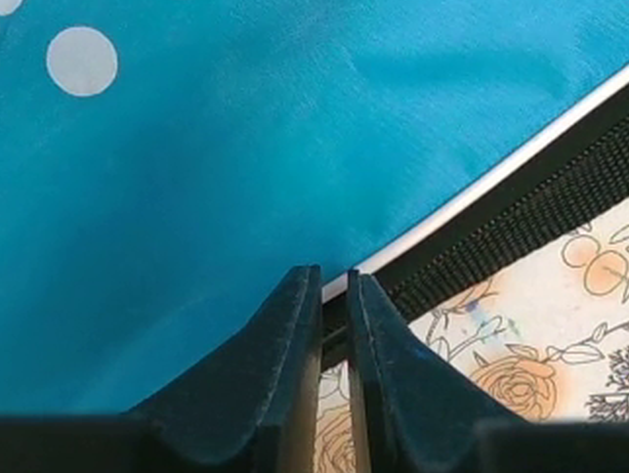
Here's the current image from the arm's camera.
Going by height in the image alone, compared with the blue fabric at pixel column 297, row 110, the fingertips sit lower.
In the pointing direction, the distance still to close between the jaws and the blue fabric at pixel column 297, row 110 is 0.034 m.
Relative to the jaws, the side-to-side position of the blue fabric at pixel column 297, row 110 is 0.008 m left.
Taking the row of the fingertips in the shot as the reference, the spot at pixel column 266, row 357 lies below it.
